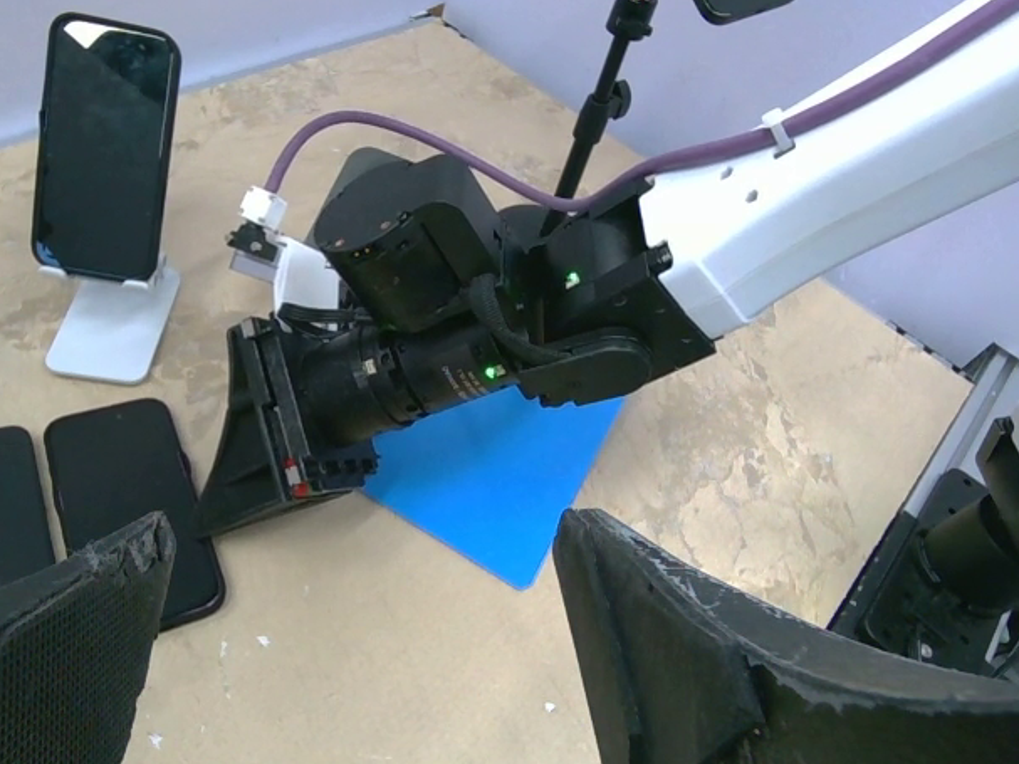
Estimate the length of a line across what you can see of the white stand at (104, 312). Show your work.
True size ≈ 6.7 cm
Opposite edges: (73, 301), (161, 333)
Size in pixels = √((161 − 73)² + (333 − 301)²) = 94 px
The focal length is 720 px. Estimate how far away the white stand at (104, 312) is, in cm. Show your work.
Depth = focal length × true size / size in pixels = 720 × 6.7 / 94 = 51.3 cm
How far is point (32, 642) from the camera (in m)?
0.09
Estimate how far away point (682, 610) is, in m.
0.10
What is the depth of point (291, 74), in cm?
74.7
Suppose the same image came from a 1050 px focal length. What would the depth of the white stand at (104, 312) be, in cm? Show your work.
Depth = focal length × true size / size in pixels = 1050 × 6.7 / 94 = 74.8 cm
